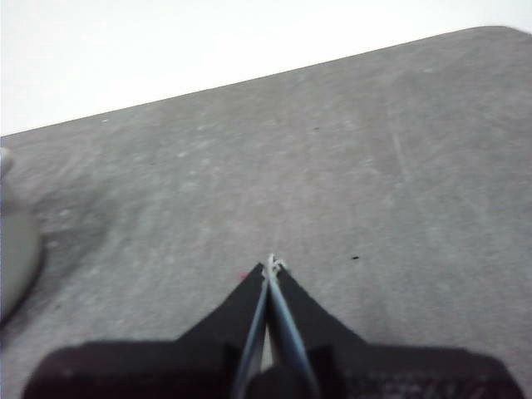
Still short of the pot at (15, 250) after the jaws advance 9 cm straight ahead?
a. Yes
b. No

a

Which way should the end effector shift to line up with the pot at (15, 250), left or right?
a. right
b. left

b

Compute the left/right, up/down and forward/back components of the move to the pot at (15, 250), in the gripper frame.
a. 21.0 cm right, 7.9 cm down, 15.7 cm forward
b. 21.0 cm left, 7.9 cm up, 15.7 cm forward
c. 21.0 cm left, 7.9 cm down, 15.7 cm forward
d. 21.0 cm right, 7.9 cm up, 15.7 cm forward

c

